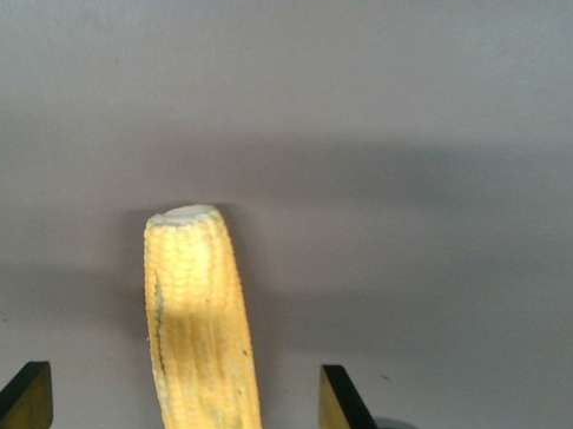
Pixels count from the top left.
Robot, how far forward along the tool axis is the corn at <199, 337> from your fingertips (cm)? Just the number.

3.9

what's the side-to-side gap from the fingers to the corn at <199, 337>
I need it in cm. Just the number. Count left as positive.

-0.2

